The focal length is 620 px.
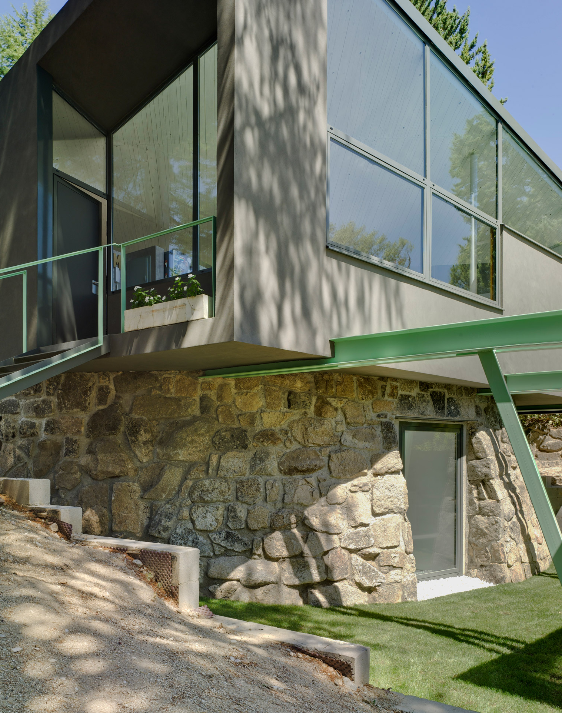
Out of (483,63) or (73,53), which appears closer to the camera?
(73,53)

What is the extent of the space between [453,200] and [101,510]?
5.67 metres

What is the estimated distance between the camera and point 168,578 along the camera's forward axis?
4.46 meters

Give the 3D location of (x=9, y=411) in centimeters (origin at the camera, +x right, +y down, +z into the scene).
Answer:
(-348, 70, 775)

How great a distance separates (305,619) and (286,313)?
2.86m

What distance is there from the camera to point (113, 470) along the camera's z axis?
7144mm

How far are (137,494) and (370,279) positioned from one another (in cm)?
349

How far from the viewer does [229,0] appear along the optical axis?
16.5 ft

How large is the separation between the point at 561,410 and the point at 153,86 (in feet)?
29.7

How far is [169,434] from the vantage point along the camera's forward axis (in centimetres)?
693

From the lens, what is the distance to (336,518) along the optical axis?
6673mm

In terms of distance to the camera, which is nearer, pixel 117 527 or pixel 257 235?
pixel 257 235

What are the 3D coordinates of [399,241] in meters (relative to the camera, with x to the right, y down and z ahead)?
(1.29, -1.29, 6.98)

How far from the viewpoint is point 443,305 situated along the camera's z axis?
7763 millimetres

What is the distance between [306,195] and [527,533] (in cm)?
658

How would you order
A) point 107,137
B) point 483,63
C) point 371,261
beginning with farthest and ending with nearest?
point 483,63 > point 107,137 > point 371,261

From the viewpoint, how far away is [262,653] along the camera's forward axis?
3833mm

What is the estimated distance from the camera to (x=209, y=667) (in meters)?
3.26

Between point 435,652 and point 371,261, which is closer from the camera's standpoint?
point 435,652

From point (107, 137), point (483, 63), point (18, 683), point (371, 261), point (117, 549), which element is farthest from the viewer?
point (483, 63)

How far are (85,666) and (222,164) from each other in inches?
149

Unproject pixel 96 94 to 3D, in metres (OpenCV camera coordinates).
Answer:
(-2.36, -3.35, 7.63)

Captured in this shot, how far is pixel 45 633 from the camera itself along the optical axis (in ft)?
9.67
